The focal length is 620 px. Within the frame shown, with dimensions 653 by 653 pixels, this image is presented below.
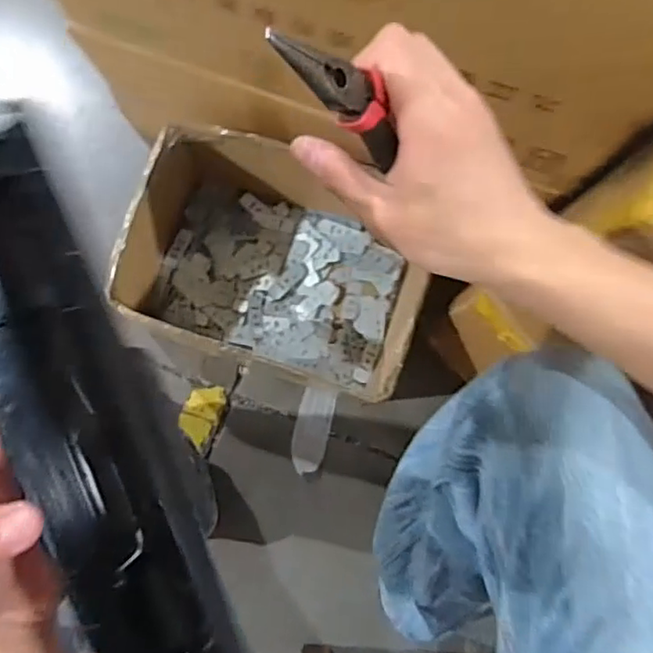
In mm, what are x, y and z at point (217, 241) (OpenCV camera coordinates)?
(-152, -118, 839)

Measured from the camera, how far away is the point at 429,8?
0.496 meters

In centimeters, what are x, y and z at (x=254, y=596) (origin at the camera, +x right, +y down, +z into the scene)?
(-9.4, 33.2, 81.0)

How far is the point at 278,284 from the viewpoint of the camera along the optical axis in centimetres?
83.9

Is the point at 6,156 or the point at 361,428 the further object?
the point at 361,428

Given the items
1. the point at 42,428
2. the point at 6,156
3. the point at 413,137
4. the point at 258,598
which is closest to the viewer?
the point at 6,156

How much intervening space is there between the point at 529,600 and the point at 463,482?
84mm

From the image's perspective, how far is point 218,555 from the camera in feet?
2.661

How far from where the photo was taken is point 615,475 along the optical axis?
1.277ft

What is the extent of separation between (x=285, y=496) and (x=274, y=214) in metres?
0.374

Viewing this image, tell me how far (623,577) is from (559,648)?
58 mm

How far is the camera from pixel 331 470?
2.770 ft

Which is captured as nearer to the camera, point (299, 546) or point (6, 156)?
point (6, 156)

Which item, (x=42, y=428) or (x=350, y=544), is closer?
(x=42, y=428)

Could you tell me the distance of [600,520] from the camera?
386mm

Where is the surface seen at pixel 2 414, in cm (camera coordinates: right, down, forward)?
(-12.5, 3.4, 23.5)

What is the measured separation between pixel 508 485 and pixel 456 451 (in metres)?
0.054

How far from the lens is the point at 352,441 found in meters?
0.848

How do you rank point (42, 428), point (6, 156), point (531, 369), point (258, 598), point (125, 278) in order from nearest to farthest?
point (6, 156) → point (42, 428) → point (531, 369) → point (125, 278) → point (258, 598)

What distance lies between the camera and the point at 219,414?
84.4cm

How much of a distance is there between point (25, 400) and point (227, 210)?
0.632 metres

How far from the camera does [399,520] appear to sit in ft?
2.274

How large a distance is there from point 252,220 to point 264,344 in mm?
175
